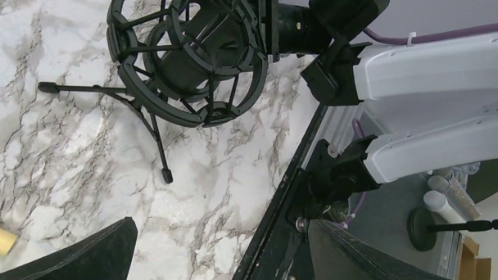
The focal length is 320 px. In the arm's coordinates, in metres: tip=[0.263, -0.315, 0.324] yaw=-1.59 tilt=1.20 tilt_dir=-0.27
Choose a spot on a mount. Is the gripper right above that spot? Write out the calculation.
Mount: at (188, 53)
Going straight down, the gripper lands at: (102, 255)
Error right in the picture: about 0.025 m
Error up in the picture: about 0.176 m
Picture right, in the arm's axes = (cos(yaw), sin(yaw)) = (cos(-1.59), sin(-1.59)) = (-0.019, -1.000)
Picture up, in the arm's axes = (-sin(yaw), cos(yaw)) = (1.000, -0.019)
Move = error right * picture right + error up * picture up = 0.025 * (-0.019, -1.000) + 0.176 * (1.000, -0.019) = (0.176, -0.028) m
Target = tip + move = (0.263, -0.315) + (0.176, -0.028) = (0.439, -0.343) m
Length of the move = sqrt(0.176^2 + (-0.028)^2) = 0.178 m
Lined up (within 0.02 m)? 0.178 >= 0.02, so no
